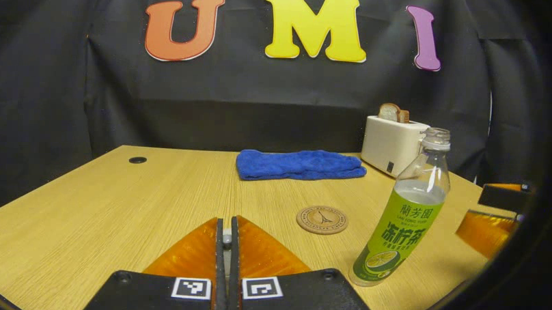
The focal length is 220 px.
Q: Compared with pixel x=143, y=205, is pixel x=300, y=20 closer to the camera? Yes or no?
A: No.
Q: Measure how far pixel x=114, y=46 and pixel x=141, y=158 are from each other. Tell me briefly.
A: About 536 millimeters, straight-line.
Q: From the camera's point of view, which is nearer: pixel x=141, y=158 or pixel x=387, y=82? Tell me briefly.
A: pixel x=141, y=158
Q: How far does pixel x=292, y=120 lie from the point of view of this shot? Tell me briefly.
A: Around 684 millimeters.
